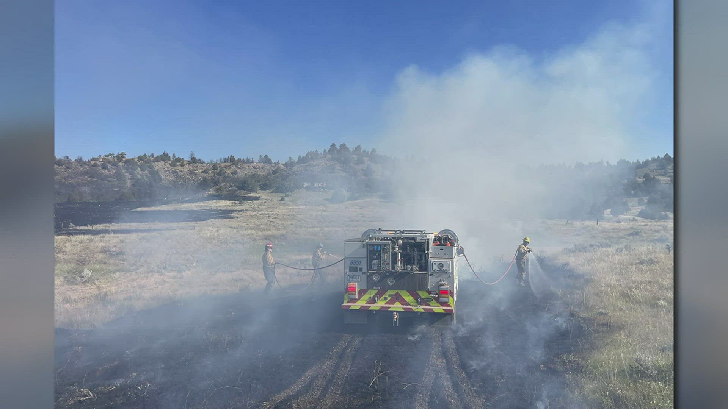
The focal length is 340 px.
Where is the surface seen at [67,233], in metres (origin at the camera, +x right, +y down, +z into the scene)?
(-12.12, 1.17, 13.95)

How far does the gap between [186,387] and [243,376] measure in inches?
34.5

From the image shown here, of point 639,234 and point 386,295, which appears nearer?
point 386,295

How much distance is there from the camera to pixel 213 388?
5.57 metres

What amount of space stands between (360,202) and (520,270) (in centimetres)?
1230

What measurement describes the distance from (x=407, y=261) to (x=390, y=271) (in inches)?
23.2

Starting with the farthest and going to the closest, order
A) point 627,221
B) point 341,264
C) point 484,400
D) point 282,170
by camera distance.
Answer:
point 282,170
point 627,221
point 341,264
point 484,400

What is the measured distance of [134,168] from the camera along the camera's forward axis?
2242cm

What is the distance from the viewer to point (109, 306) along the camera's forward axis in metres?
9.20

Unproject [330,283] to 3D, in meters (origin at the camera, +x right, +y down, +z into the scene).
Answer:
(-1.24, 2.91, 12.51)

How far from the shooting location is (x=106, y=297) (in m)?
9.70

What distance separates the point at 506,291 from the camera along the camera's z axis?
11039 mm

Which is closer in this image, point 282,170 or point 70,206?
point 70,206

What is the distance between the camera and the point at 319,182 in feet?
77.6

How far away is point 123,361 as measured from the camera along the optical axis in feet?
21.6

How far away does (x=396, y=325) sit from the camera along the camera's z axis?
7820mm

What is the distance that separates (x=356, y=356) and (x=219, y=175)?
2186 centimetres

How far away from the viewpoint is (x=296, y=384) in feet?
18.7

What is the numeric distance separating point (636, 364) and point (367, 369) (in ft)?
14.7

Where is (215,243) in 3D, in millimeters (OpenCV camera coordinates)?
(-6663, 1766, 15344)

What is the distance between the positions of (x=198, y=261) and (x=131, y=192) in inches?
367

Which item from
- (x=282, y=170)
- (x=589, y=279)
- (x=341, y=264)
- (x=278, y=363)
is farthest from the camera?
(x=282, y=170)

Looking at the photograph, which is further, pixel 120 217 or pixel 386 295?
pixel 120 217
